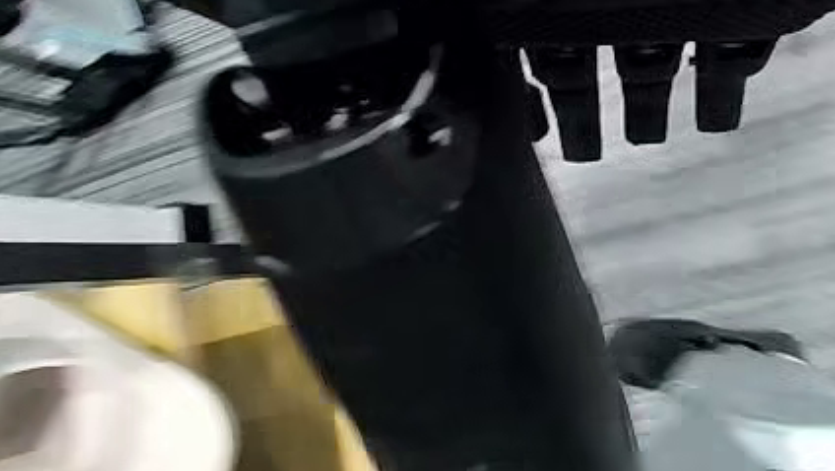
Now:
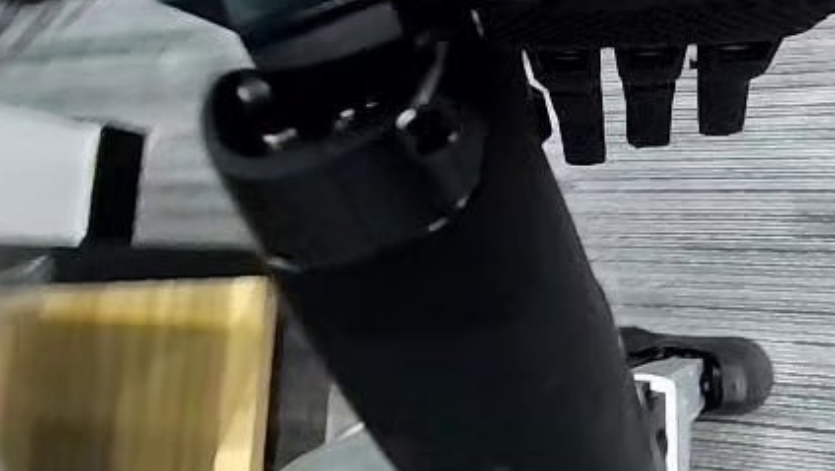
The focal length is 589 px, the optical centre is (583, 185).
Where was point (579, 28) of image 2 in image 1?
on the gripper
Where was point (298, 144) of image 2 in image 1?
on the gripper
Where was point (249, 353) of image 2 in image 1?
hidden
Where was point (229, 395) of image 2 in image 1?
hidden
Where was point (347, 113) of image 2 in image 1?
on the gripper
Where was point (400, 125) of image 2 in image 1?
on the gripper
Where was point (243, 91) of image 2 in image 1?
on the gripper
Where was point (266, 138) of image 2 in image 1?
on the gripper
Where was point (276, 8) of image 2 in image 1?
on the gripper
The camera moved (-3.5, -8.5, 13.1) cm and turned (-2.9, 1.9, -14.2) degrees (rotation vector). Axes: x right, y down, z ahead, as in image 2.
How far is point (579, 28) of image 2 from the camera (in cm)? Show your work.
Same point in image 1: it moves with the camera, so can't triangulate
Depth: about 7.0 cm
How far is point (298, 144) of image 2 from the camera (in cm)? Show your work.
Same point in image 1: it moves with the camera, so can't triangulate
Depth: about 6.5 cm
